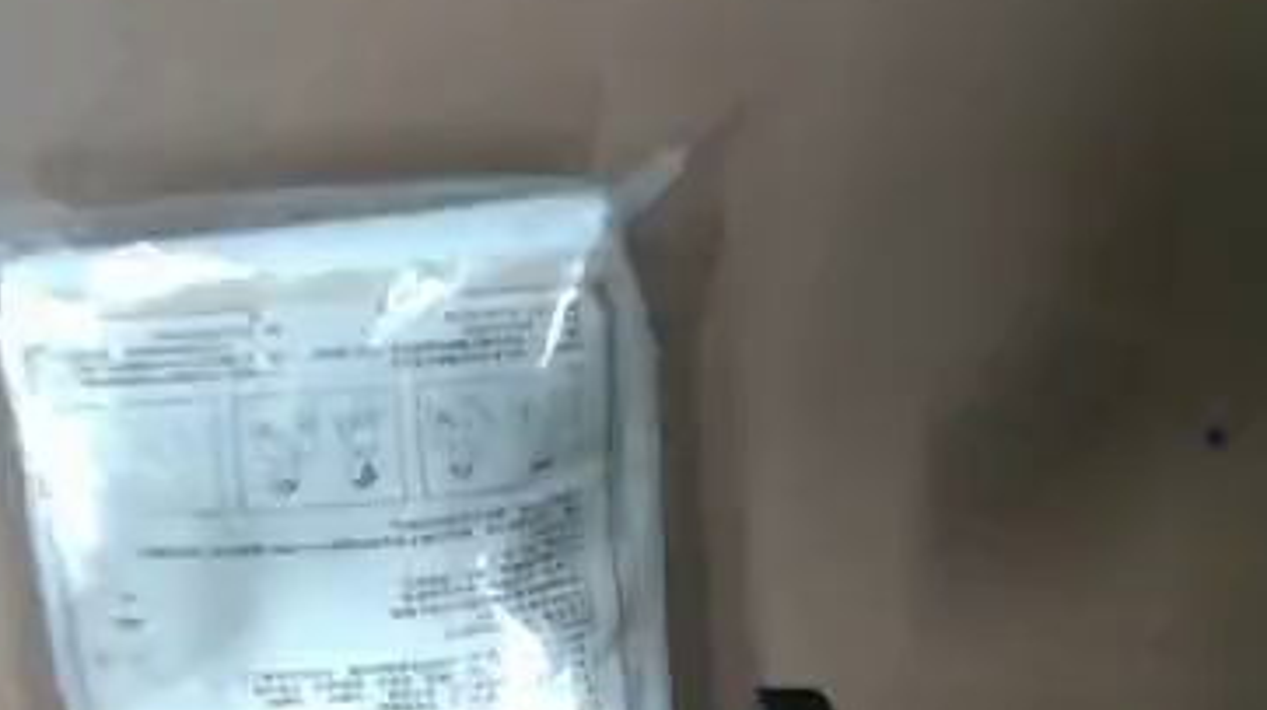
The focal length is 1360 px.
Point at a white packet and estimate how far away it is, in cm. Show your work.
Pixel: (341, 435)
Edges: (45, 601), (659, 557)
Span in the image = sqrt((659 - 45)^2 + (601 - 557)^2) = 616 px
Real span ≈ 7.3 cm
Depth = focal length * real span / span in the image = 1360 * 7.3 / 616 = 16.1 cm
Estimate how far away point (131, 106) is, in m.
0.17
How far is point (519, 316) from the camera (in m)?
0.15
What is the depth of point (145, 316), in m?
0.15
